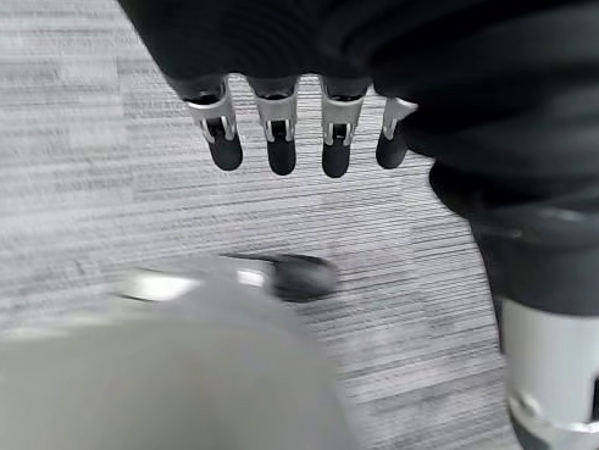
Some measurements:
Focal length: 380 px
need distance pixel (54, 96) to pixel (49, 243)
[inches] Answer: 8.6 in
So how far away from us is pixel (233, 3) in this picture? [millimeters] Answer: 69 mm
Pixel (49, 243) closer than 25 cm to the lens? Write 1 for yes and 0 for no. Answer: 0
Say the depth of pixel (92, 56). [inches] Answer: 24.2 in
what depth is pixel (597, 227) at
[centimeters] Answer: 4.5 cm
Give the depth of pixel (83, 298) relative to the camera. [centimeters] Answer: 56.7 cm
